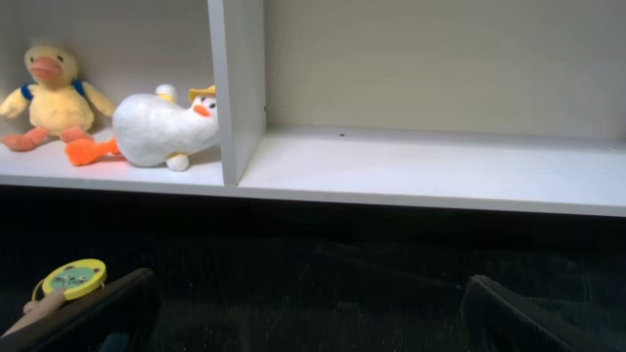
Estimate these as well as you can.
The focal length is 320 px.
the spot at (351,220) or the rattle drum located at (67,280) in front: the rattle drum located at (67,280)
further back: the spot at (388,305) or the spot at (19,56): the spot at (19,56)
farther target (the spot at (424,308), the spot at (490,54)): the spot at (490,54)
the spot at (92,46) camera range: 42 centimeters
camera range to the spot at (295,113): 47 centimeters
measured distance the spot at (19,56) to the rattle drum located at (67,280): 31 centimeters
